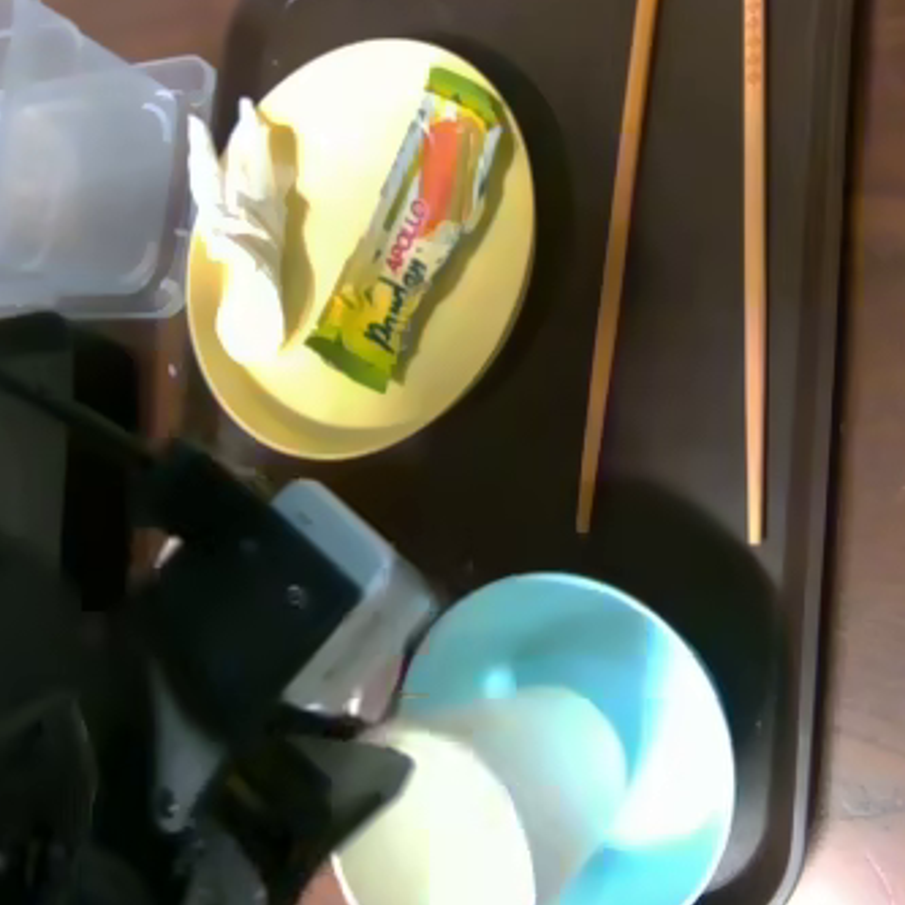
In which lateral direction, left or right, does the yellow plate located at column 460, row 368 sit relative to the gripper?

left

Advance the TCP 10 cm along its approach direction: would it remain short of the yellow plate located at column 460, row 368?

Yes.

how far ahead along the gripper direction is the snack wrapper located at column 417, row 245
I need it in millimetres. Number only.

305

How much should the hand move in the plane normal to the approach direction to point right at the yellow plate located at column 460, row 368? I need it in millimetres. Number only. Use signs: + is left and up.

21, -51

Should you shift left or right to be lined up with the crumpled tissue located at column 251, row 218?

left

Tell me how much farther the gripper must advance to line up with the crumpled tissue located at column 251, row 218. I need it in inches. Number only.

12.9

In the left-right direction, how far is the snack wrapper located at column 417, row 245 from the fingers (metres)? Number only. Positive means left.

0.041

